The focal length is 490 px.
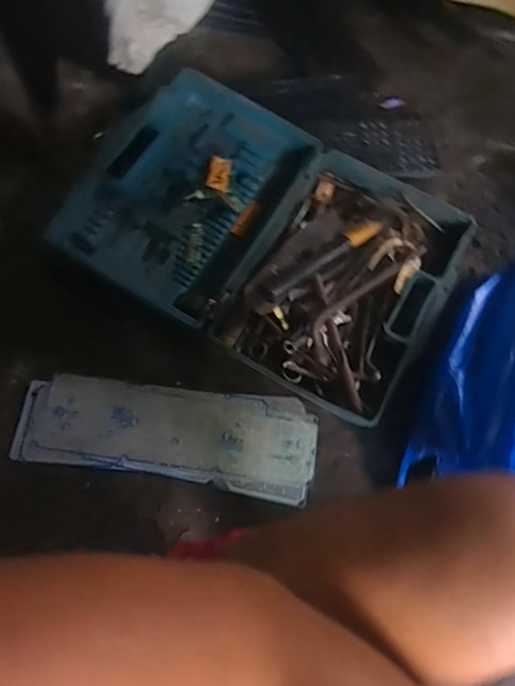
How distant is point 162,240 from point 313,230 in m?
0.257

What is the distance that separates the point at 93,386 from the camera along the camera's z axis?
78.1 cm

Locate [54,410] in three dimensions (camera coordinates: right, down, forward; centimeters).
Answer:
(-31.8, 10.5, 76.6)

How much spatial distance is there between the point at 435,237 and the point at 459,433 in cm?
38.1

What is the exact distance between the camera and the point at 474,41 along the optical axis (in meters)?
1.101

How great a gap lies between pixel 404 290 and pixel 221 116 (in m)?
0.466

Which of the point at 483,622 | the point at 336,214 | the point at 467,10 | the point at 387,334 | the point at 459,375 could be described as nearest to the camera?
the point at 483,622

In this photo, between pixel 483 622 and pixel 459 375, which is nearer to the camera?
pixel 483 622

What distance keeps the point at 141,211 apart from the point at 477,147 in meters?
0.685

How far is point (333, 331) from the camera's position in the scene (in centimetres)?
76.3

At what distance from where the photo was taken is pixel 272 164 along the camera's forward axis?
2.863ft

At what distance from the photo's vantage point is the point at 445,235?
0.846m

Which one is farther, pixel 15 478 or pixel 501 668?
pixel 15 478

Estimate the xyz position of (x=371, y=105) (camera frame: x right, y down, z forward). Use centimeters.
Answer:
(23.4, -48.8, 100.6)

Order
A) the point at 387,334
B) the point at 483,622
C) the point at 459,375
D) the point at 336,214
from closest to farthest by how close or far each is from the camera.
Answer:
1. the point at 483,622
2. the point at 459,375
3. the point at 387,334
4. the point at 336,214

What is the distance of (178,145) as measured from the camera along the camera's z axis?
862 millimetres

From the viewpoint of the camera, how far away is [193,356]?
802 mm

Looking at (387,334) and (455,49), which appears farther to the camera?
(455,49)

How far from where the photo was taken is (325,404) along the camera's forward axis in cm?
74.4

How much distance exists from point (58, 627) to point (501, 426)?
577 millimetres

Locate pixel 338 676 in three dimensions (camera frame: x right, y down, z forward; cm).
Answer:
(3.9, 16.2, 23.9)

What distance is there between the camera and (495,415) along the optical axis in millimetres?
624

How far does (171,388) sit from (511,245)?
65.5cm
